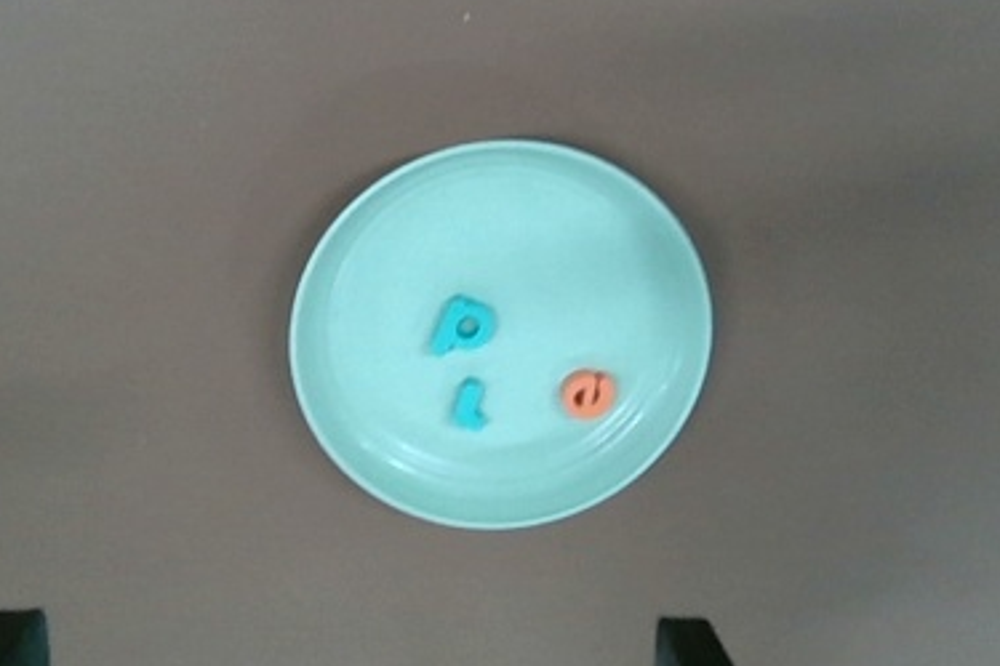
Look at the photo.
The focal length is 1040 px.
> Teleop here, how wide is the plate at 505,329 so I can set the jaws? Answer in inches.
The true width of the plate at 505,329 is 7.7in.
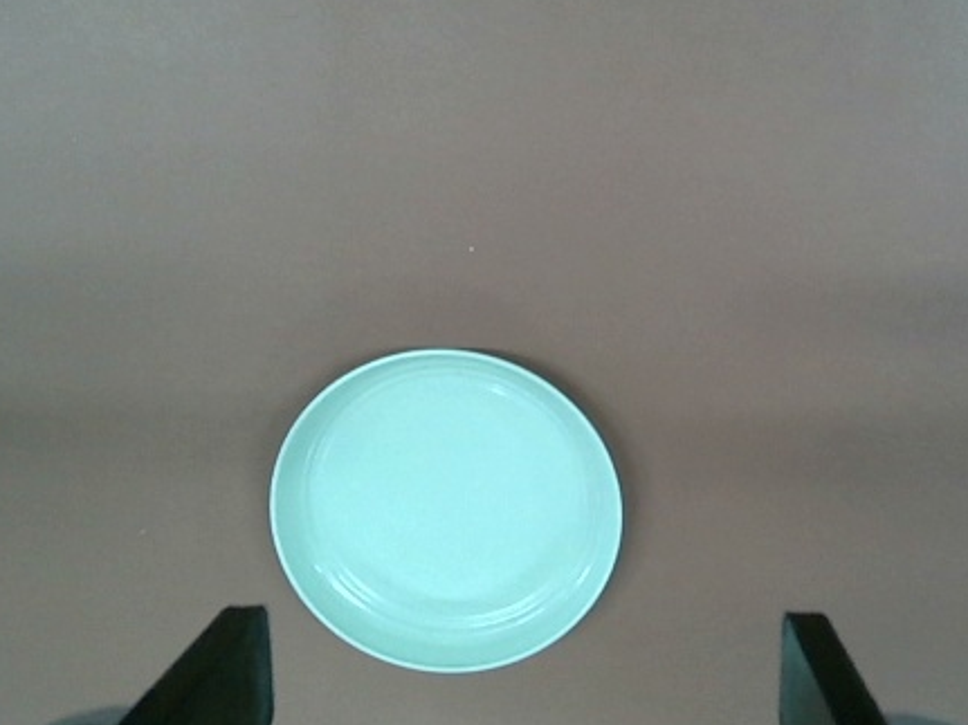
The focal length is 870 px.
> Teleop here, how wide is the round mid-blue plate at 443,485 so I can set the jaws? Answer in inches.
The true width of the round mid-blue plate at 443,485 is 7.8in.
